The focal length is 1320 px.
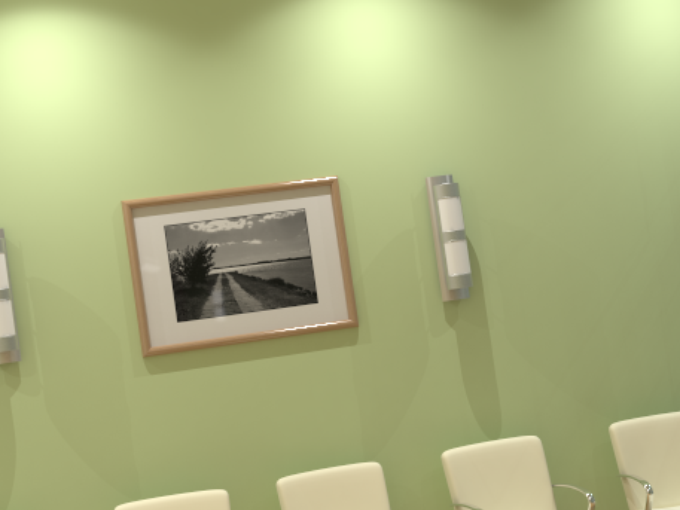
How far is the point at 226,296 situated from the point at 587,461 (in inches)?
74.4

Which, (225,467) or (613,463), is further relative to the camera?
(613,463)

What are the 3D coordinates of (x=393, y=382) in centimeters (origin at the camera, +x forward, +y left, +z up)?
(606, -24, -59)

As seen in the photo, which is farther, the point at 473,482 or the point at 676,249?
the point at 676,249

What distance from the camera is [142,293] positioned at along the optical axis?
5.77 meters

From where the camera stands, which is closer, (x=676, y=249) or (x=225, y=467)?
(x=225, y=467)

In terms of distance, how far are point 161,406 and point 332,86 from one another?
166cm

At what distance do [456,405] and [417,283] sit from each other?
59cm

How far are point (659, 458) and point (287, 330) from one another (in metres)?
1.81

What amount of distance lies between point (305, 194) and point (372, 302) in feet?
1.92

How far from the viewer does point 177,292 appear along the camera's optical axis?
5.83 metres

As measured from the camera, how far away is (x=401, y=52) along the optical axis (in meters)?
6.20

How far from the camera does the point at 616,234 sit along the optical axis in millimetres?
6420

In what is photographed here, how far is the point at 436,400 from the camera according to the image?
20.1 feet

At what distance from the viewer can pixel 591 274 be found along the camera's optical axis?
6369 millimetres

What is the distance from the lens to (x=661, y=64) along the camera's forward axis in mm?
6552

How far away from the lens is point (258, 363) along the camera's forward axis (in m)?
5.91

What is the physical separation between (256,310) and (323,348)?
1.17 ft

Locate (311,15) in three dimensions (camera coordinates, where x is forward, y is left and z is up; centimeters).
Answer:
(610, 13, 110)

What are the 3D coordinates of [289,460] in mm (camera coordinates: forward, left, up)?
(5908, 228, -924)

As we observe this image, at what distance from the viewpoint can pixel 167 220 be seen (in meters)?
5.85
